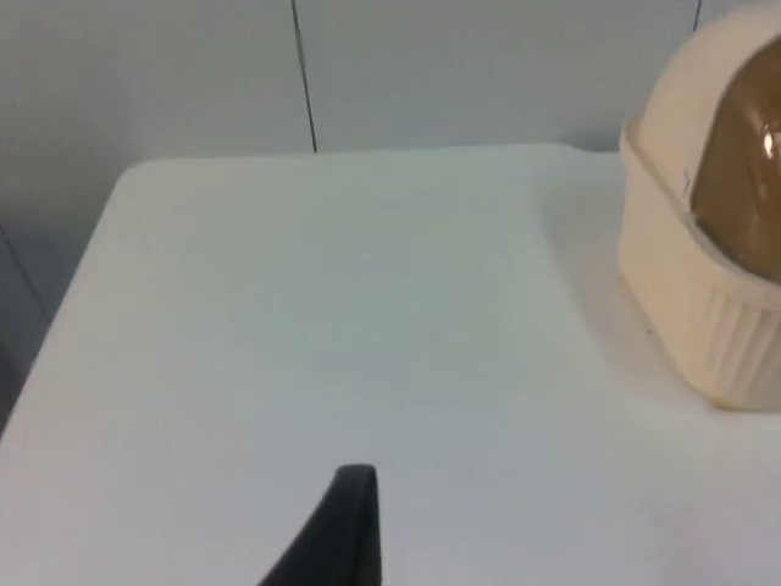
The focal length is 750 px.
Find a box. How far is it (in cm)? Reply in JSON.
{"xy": [702, 307], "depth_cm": 51.9}
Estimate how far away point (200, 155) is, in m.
0.861
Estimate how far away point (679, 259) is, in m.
0.539
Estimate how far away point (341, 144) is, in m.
0.853
